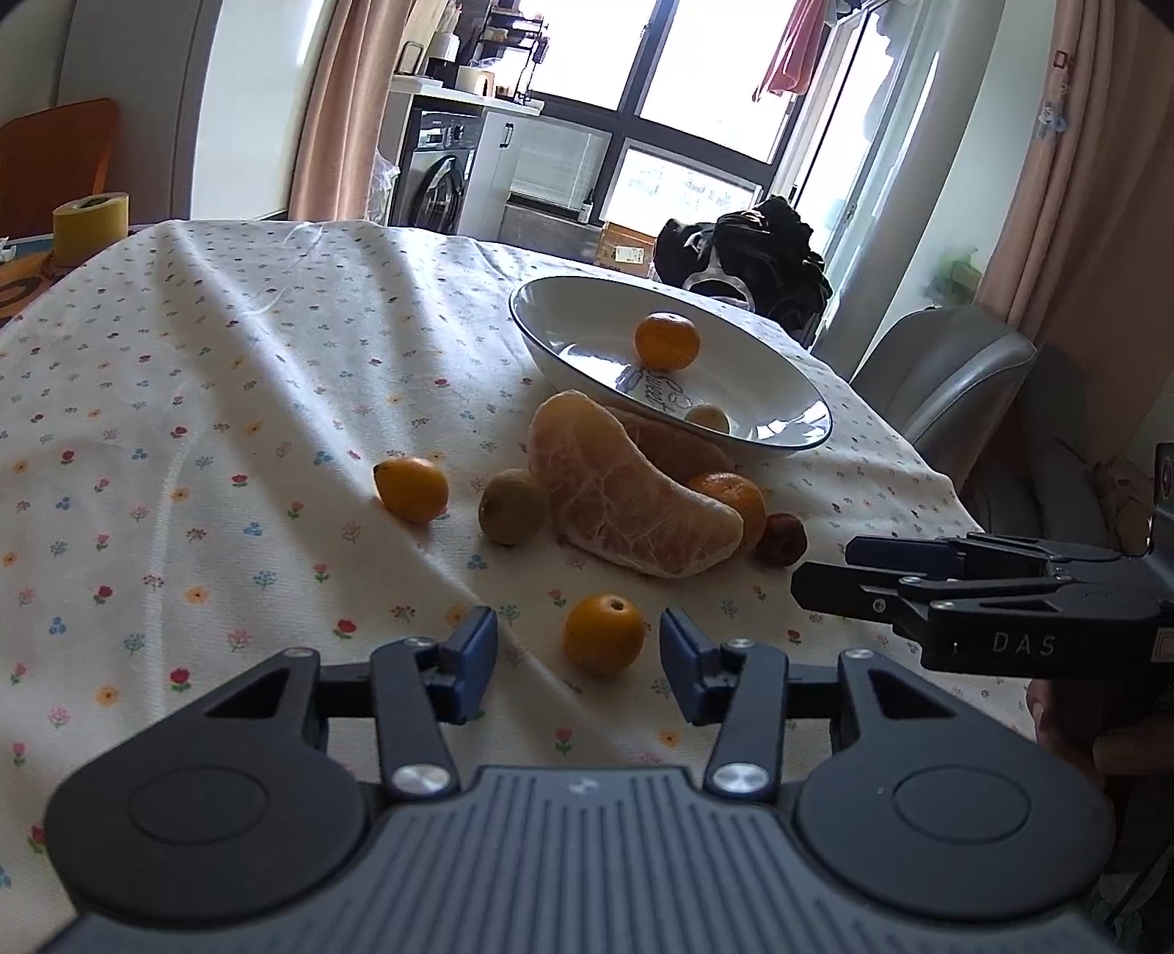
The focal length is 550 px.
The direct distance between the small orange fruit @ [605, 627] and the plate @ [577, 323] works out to 25cm.
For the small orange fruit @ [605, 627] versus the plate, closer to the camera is the small orange fruit.
